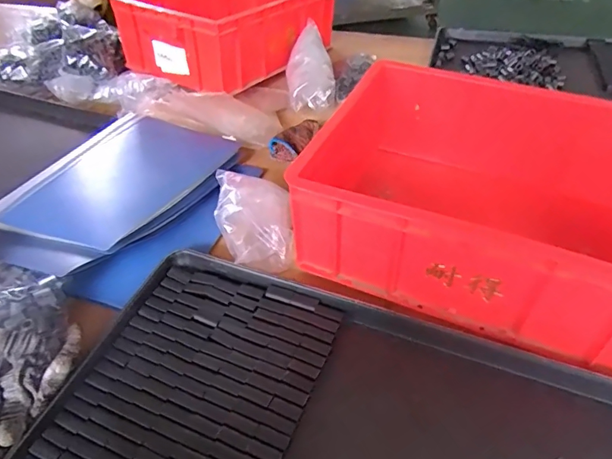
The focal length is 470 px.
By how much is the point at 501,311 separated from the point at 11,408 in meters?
0.497

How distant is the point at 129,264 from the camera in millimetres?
625

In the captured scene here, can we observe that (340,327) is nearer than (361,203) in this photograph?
No

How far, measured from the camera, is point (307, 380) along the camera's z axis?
47.8 cm

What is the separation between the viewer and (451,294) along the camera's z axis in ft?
1.704

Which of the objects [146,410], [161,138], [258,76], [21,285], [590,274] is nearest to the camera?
[590,274]

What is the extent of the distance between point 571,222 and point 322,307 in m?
0.413

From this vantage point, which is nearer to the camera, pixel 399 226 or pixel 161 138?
pixel 399 226

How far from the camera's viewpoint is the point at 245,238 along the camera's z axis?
0.588 meters

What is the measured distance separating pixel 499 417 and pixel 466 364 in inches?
2.27

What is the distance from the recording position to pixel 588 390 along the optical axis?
0.473 metres

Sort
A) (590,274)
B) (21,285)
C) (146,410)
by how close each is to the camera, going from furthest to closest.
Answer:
1. (21,285)
2. (146,410)
3. (590,274)

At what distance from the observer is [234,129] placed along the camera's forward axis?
847 mm

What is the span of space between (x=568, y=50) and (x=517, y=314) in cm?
82.3

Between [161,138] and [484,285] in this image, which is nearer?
[484,285]

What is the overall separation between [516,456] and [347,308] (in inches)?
8.35

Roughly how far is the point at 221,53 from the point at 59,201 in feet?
1.245

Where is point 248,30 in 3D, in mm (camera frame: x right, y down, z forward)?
(-107, -369, 870)

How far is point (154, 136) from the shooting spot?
0.776m

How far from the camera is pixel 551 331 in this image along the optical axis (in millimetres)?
482

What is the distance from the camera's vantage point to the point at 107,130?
0.773 m

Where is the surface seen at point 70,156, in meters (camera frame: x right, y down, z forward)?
(-0.363, -0.112, 0.717)

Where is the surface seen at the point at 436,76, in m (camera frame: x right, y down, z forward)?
(0.177, -0.208, 0.646)
